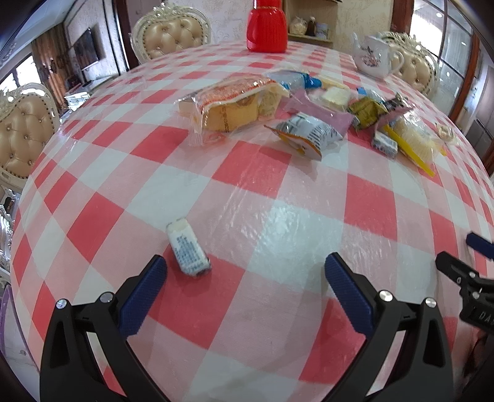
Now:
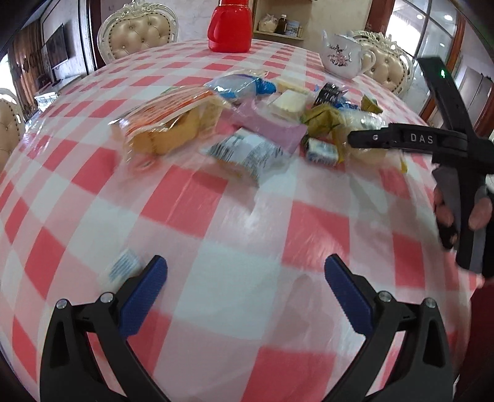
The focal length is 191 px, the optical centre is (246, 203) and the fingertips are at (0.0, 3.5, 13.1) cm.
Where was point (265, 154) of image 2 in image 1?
[324, 132]
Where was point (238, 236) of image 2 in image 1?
[306, 198]
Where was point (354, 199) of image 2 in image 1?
[397, 178]
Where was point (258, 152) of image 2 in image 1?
[318, 130]
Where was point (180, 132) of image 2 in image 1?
[246, 112]
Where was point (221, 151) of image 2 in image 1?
[286, 128]
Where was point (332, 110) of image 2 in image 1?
[376, 102]
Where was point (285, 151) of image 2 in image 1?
[338, 133]
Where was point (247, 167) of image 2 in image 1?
[311, 142]
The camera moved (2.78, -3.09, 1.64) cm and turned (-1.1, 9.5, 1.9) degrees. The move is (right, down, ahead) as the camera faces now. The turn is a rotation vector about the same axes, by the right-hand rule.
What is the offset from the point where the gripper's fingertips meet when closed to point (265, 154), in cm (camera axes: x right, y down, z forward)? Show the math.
Match in image 1: (324, 132)
Lens distortion: too large to triangulate
Depth by eye ≈ 14.9 cm
Right of the camera ≈ 1.6 cm
Down from the camera ≈ -4.0 cm
From the fingertips = (right, down, depth) − fingertips = (1.6, -4.0, 14.9) − (0.0, 3.5, 13.1) = (1.6, -7.5, 1.8) cm
Would the fingertips close on that exact spot? no
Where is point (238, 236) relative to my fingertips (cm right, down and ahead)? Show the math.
Match in image 1: (306, 198)
Lens distortion: small
With the camera's turn undone = (306, 198) rotated by (1.1, -9.5, -1.9) degrees = (272, 193)
Shift in y = 193 − 236 = -43 px
Pixels from centre = 193 − 203 = -10 px
Depth = (focal length × move down − pixels from centre × move ahead) / shift = (191 × (-3.09) − (-10) × 1.64) / (-43) = (-590.19 − (-16.4)) / (-43) = -573.79 / (-43) = 13.3 cm
Right of the camera = (x − centre x) × depth / focal length = (238 − 246) × 13.3 / 191 = -0.6 cm
Down from the camera = (y − centre y) × depth / focal length = (236 − 203) × 13.3 / 191 = 2.3 cm
From the fingertips = (right, down, depth) − fingertips = (-0.6, 2.3, 13.3) − (0.0, 3.5, 13.1) = (-0.6, -1.2, 0.2) cm
Would the fingertips close on that exact spot? maybe
